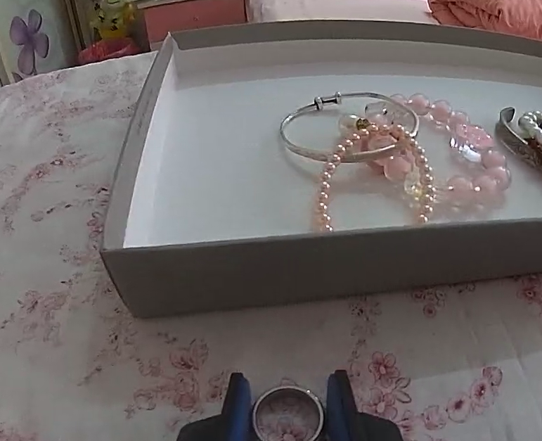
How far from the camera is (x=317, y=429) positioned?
11.2 cm

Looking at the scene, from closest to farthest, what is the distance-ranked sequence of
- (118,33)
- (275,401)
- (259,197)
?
1. (275,401)
2. (259,197)
3. (118,33)

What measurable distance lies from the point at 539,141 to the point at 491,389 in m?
0.144

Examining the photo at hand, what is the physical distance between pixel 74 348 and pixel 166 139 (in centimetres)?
12.8

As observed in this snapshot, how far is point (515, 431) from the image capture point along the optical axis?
0.107 meters

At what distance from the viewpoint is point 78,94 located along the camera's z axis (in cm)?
29.7

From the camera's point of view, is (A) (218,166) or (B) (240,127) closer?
(A) (218,166)

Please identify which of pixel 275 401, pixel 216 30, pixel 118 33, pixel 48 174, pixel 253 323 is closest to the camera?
pixel 275 401

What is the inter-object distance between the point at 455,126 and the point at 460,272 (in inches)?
4.12

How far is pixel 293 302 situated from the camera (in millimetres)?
148

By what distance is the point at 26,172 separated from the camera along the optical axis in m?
0.224

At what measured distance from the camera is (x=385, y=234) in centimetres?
12.5

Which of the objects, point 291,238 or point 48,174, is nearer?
point 291,238

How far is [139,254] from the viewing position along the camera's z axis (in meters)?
0.123

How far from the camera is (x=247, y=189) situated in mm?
194

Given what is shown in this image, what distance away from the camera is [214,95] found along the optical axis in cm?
26.5

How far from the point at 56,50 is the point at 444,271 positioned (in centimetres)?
208.0

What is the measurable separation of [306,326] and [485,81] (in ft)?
0.811

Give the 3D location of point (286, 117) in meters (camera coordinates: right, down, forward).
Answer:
(0.008, -0.059, 0.240)

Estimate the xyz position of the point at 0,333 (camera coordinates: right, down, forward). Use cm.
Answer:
(-10.9, 4.1, 14.3)

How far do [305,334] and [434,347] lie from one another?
0.044 meters

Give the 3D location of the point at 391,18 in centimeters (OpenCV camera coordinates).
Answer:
(40.0, -70.5, 133.0)

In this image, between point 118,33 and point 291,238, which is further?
point 118,33
